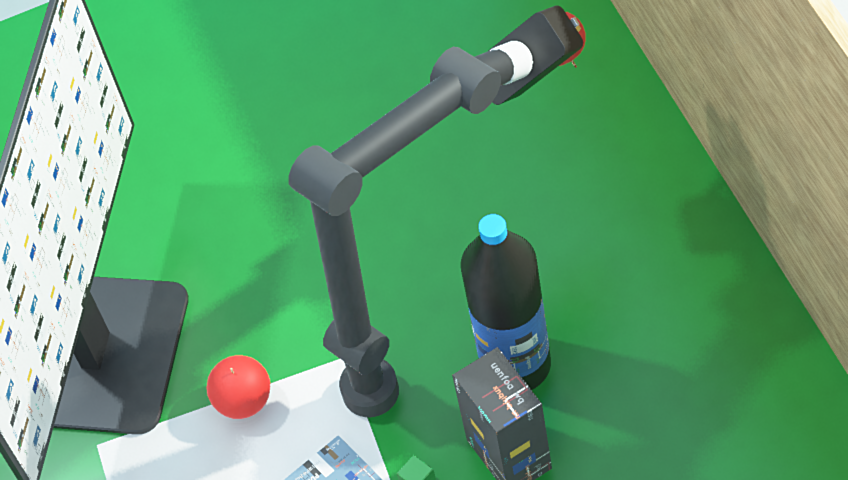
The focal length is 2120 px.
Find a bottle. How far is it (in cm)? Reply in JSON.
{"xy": [507, 299], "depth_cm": 240.8}
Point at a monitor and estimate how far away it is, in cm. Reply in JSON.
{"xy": [61, 254], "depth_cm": 248.2}
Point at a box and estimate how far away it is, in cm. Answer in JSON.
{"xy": [502, 418], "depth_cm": 239.2}
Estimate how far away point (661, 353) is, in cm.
260.0
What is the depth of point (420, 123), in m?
2.299
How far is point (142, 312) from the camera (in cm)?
271.2
